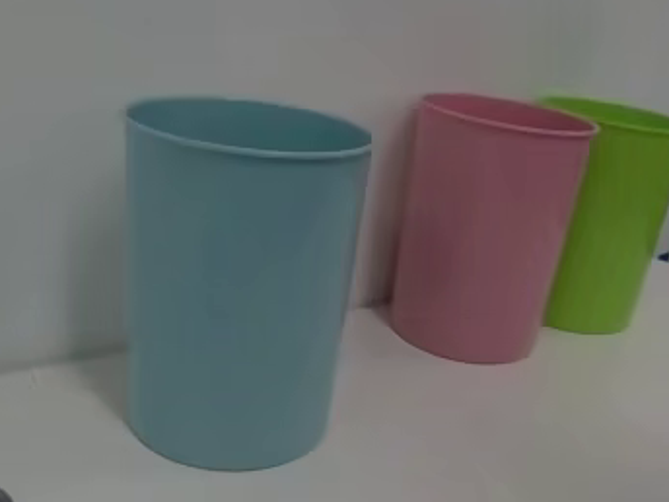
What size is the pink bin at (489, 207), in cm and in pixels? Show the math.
Actual size ≈ 26.6 cm
Edge pixels: (440, 355), (512, 103)
Apparent size = sqrt((512 - 440)^2 + (355 - 103)^2) = 262 px
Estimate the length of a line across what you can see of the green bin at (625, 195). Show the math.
Actual size ≈ 25.8 cm
Edge pixels: (591, 333), (620, 104)
Apparent size = sqrt((620 - 591)^2 + (333 - 104)^2) = 231 px
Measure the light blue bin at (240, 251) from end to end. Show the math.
Actual size ≈ 26.4 cm
Edge pixels: (248, 102), (248, 467)
Apparent size = 467 - 102 = 365 px
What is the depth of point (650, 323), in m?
0.884
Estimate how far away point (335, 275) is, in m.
0.495
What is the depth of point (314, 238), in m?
0.463
